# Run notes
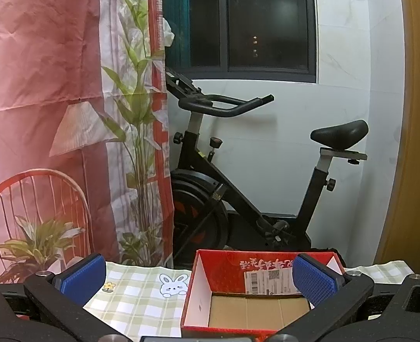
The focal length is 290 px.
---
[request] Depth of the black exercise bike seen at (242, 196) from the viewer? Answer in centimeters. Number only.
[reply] 129.5
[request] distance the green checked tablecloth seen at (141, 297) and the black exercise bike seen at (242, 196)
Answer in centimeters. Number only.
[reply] 76.2
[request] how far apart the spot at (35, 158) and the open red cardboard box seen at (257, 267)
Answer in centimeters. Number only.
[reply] 55.5
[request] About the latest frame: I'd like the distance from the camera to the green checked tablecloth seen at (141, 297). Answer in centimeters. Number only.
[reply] 62.0
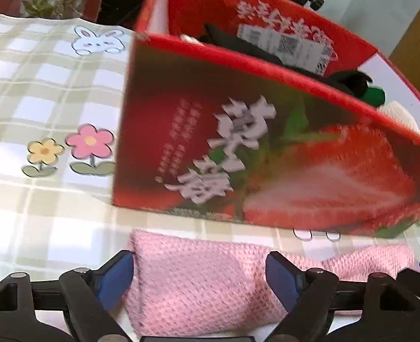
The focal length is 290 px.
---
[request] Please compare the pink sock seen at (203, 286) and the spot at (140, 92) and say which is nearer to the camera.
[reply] spot at (140, 92)
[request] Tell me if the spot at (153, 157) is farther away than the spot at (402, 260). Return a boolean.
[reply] false
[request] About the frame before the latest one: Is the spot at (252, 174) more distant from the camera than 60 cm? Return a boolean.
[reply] true
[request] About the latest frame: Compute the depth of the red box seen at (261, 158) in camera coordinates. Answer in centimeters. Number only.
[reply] 16.6
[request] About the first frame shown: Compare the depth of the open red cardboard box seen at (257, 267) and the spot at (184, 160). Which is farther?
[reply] spot at (184, 160)
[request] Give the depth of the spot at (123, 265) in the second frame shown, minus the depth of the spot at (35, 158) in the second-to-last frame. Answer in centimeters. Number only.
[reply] -44.7
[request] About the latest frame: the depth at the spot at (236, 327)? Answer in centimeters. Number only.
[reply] 15.3
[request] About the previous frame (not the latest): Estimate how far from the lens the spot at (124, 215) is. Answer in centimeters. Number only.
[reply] 94.8
